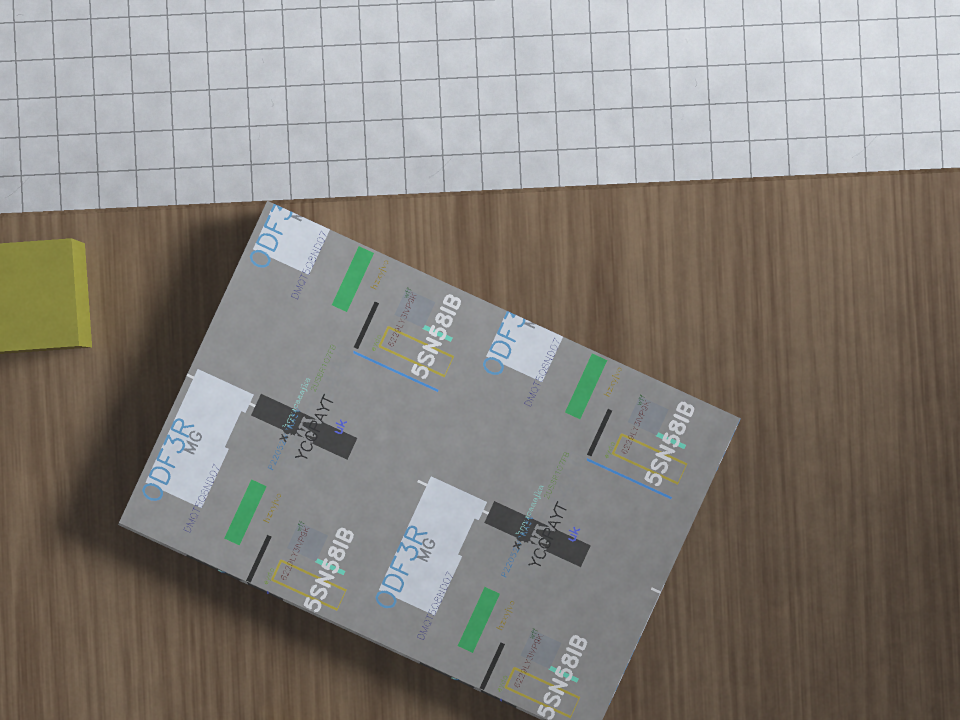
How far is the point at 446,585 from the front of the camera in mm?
1263

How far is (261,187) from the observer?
193.3 centimetres

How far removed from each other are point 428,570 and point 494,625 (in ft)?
0.11

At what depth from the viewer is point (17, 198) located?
1.93 metres

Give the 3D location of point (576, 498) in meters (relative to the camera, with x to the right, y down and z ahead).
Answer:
(0.038, 0.054, 1.263)

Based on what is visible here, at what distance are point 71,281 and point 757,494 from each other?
11.24 inches

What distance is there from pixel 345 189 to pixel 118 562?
2.204ft

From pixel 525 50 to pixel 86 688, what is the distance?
742mm

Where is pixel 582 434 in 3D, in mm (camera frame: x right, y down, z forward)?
(40, 29, 1263)

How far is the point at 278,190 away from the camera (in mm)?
1933

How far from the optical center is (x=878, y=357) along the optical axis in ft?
4.24

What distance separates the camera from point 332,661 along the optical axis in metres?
1.29

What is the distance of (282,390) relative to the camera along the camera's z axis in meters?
1.26

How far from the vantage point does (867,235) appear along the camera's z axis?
129.1 centimetres

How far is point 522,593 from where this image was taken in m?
1.26

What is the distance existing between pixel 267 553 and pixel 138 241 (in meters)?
0.14

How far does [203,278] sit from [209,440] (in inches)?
2.76

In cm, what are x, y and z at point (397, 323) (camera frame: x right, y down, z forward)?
(-3.2, -1.4, 126.4)
